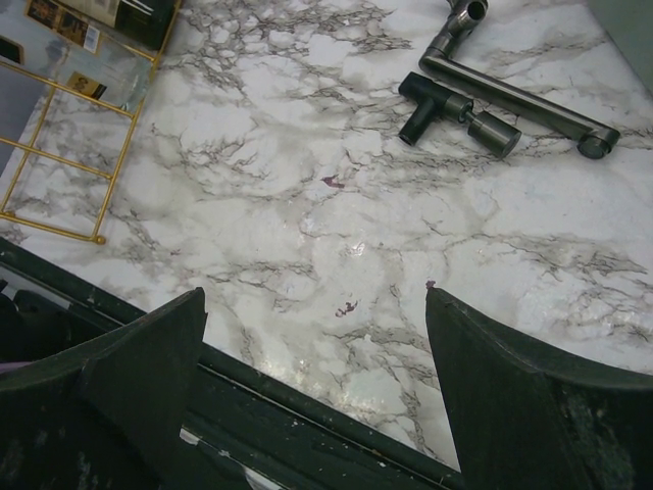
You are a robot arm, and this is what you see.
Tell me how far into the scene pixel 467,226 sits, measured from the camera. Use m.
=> 0.371 m
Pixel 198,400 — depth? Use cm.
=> 41.8 cm
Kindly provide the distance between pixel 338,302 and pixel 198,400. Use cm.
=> 18.3 cm
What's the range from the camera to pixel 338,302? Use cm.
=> 39.3 cm
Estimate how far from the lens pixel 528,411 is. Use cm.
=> 7.2 cm
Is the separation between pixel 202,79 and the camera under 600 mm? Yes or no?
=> yes
